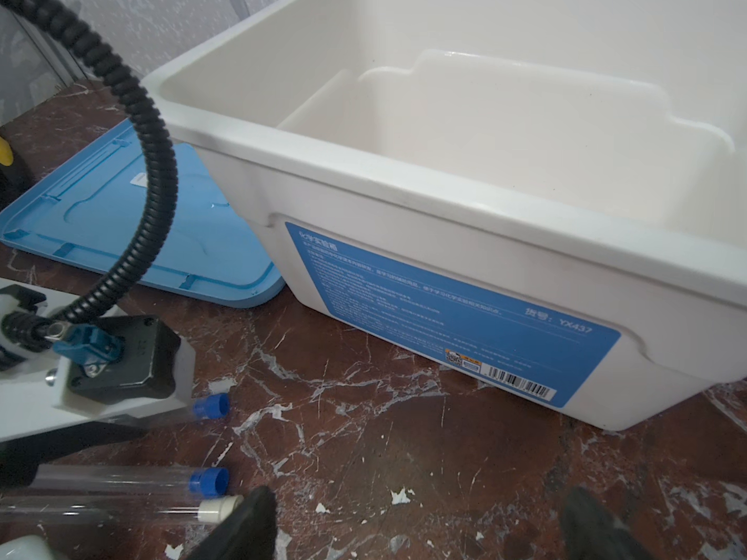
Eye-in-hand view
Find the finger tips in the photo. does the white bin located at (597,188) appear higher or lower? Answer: Higher
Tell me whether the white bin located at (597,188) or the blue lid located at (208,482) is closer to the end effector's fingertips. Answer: The blue lid
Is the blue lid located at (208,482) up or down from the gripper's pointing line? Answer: Down
